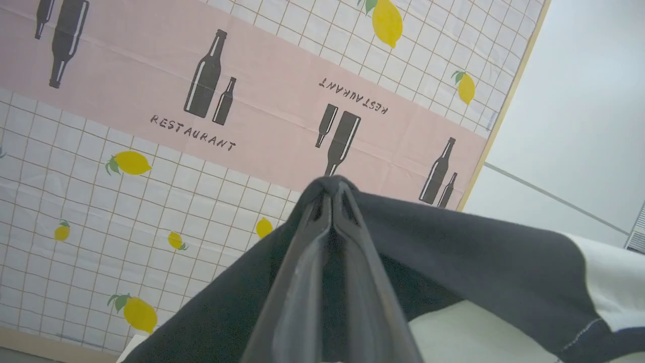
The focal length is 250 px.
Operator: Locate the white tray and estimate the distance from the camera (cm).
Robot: not found
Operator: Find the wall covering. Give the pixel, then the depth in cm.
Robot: <151, 167>, 54 cm
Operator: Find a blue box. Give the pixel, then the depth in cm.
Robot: no blue box visible
